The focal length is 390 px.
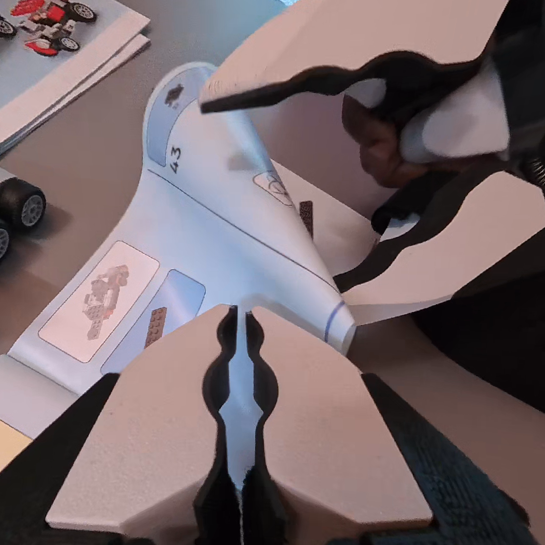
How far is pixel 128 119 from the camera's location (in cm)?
25.1

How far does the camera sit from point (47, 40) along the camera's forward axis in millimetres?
263

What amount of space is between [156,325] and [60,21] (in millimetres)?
229

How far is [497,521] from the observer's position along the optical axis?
0.060 metres

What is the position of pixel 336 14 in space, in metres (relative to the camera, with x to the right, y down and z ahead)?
(0.016, -0.065, 0.119)

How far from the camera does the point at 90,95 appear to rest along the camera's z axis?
0.251 meters

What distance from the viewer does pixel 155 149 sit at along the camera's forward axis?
165mm

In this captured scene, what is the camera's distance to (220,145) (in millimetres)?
144

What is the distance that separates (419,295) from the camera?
13.3cm

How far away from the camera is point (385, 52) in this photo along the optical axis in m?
0.123

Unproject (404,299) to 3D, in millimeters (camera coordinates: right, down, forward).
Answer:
(42, 11, 132)

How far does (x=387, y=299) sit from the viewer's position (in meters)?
0.130

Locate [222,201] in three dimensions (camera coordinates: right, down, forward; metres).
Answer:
(-0.018, -0.023, 0.143)
